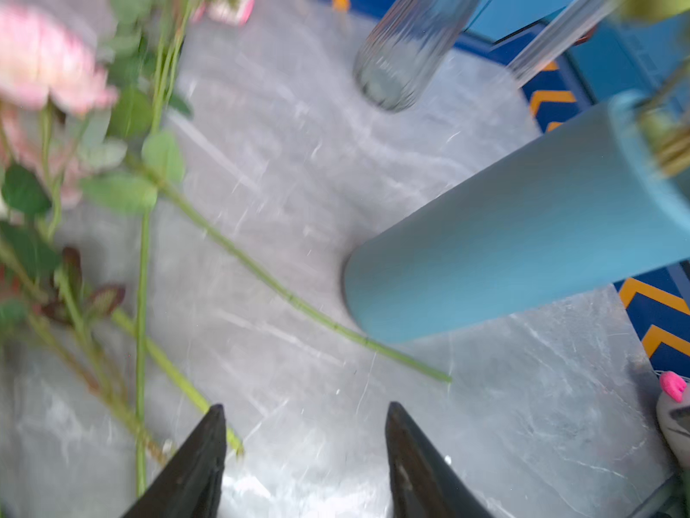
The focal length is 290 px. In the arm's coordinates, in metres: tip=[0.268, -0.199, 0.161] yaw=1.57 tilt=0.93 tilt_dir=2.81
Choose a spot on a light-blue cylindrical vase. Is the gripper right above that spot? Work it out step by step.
Light-blue cylindrical vase: pixel (569, 218)
Where the gripper would land: (226, 400)
Error right in the picture ~ 0.111 m
Error up in the picture ~ 0.072 m
Picture right, in the arm's axes = (cos(yaw), sin(yaw)) = (cos(1.57), sin(1.57)) = (0.001, 1.000)
Picture up, in the arm's axes = (-sin(yaw), cos(yaw)) = (-1.000, 0.001)
Move = error right * picture right + error up * picture up = 0.111 * (0.001, 1.000) + 0.072 * (-1.000, 0.001) = (-0.072, 0.111) m
Target = tip + move = (0.268, -0.199) + (-0.072, 0.111) = (0.196, -0.088) m
Length of the move = sqrt((-0.072)**2 + 0.111**2) = 0.132 m
Lined up (within 0.02 m)? 0.132 >= 0.02, so no
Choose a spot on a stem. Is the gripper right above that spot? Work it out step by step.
Stem: pixel (146, 216)
Where the gripper would land: (226, 400)
Error right in the picture ~ -0.076 m
Error up in the picture ~ 0.128 m
Picture right, in the arm's axes = (cos(yaw), sin(yaw)) = (cos(1.57), sin(1.57)) = (0.001, 1.000)
Picture up, in the arm's axes = (-sin(yaw), cos(yaw)) = (-1.000, 0.001)
Move = error right * picture right + error up * picture up = -0.076 * (0.001, 1.000) + 0.128 * (-1.000, 0.001) = (-0.128, -0.076) m
Target = tip + move = (0.268, -0.199) + (-0.128, -0.076) = (0.140, -0.275) m
Length of the move = sqrt((-0.128)**2 + (-0.076)**2) = 0.149 m
Lined up (within 0.02 m)? 0.149 >= 0.02, so no
